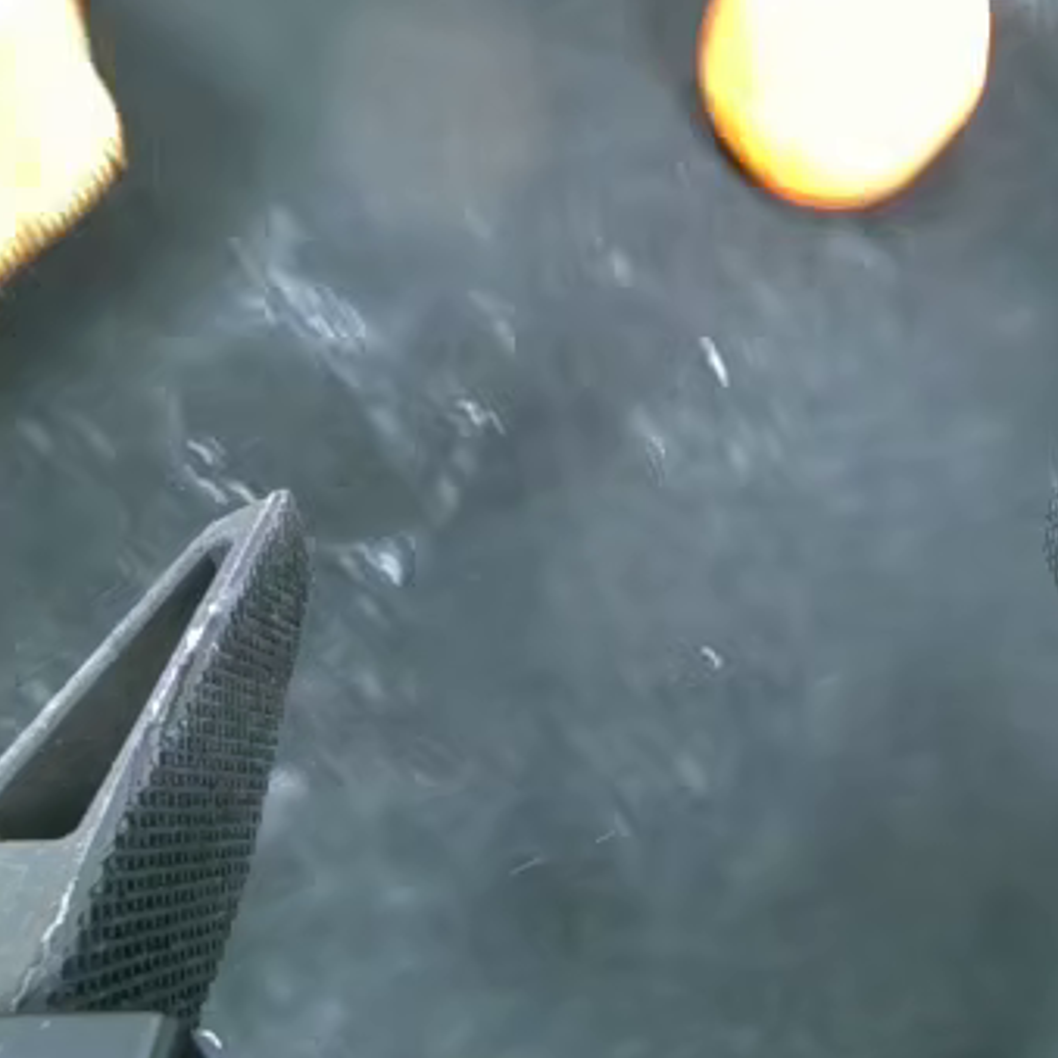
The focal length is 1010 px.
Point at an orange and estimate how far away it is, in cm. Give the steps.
Location: (841, 67)
Edge pixels: (706, 98), (978, 98)
Size in the image = 978 - 706 = 272 px
Real size ≈ 7.3 cm
Distance = focal length * real size / size in the image = 1010 * 7.3 / 272 = 27.1 cm
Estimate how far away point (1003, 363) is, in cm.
30.6
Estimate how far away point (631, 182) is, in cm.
28.7
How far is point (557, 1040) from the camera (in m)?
0.216
